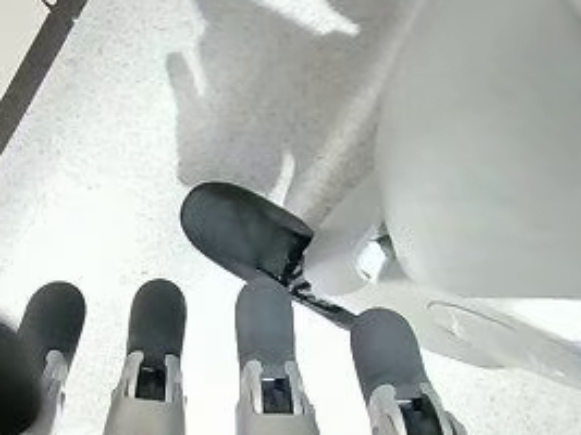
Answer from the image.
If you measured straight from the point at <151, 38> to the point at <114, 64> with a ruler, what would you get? 0.037 meters
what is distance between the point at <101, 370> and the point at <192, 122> 0.222 meters
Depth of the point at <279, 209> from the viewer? 0.505 meters
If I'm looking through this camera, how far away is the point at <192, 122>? 0.540 meters
